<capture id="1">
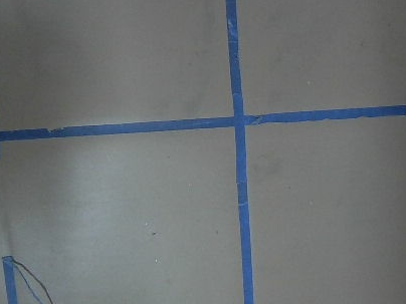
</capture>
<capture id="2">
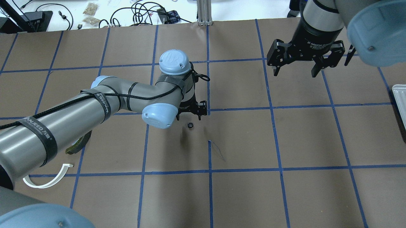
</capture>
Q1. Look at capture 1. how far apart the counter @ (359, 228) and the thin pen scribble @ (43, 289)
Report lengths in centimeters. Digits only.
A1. 33.4

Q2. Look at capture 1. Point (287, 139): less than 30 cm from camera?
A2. No.

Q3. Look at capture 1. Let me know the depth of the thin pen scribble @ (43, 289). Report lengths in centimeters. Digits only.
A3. 48.9

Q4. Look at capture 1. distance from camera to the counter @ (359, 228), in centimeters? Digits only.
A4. 47.4

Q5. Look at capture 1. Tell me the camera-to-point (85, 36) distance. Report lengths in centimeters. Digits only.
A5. 46.2

